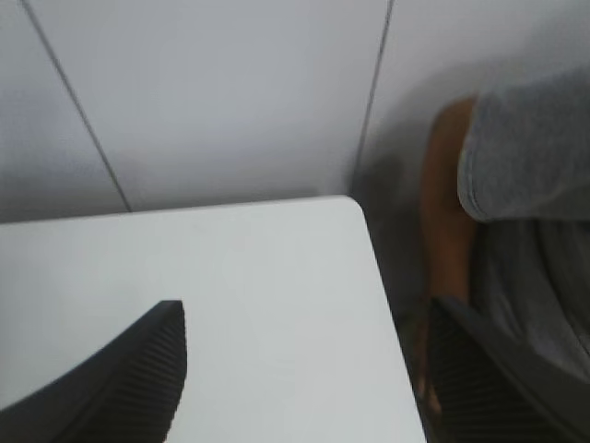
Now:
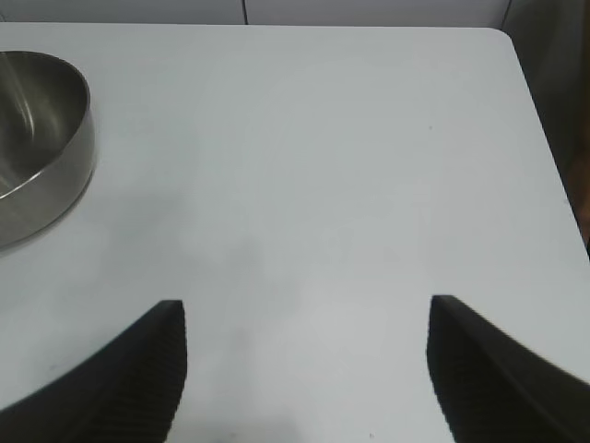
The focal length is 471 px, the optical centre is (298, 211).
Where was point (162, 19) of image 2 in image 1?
[42, 212]
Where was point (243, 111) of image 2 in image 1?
hidden
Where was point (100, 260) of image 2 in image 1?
out of view
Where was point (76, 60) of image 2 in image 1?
out of view
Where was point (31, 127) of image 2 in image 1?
out of view
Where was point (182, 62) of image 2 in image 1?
[69, 285]
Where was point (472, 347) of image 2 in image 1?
on the gripper
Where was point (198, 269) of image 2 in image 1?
out of view
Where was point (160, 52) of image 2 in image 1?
[45, 272]
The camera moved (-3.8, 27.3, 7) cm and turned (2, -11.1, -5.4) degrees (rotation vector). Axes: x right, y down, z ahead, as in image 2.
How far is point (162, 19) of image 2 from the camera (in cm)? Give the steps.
Same point in image 1: (42, 212)
Lens distortion: small
Corrected for the turn = (42, 212) rotated by (-2, 11.1, 5.4) degrees = (150, 210)
Disparity in y = 210 - 19 = 191 px
Pixels from centre = 210 - 211 = -1 px
Depth = (focal length * move down - pixels from centre * move ahead) / disparity = (471 * 27.3 - (-1) * 7) / 191 = (12858.3 - (-7)) / 191 = 12865.3 / 191 = 67.4 cm
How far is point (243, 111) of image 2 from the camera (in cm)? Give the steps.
Same point in image 1: hidden, so can't triangulate
Estimated depth ≈ 50.9 cm
